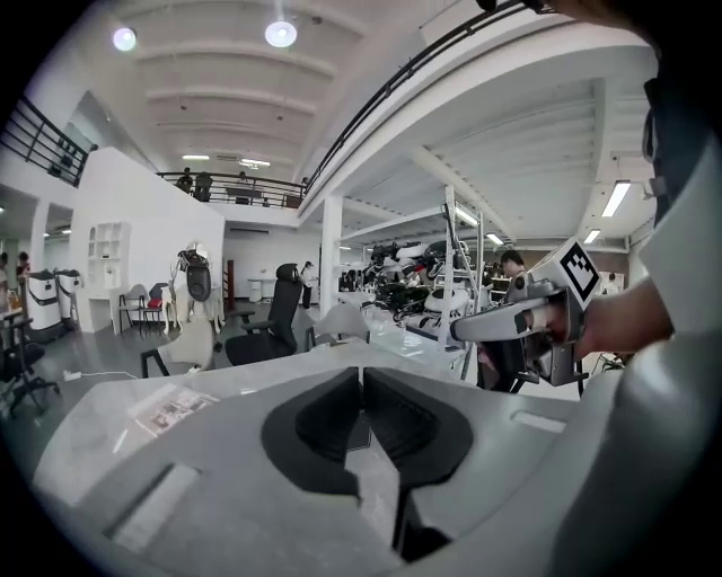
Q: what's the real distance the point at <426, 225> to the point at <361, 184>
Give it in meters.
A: 1.89 m
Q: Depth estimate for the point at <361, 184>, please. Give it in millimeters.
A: 2824 mm
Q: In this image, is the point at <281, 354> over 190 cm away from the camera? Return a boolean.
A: False
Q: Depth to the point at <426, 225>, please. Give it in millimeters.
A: 1558 mm
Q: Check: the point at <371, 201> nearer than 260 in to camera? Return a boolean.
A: True
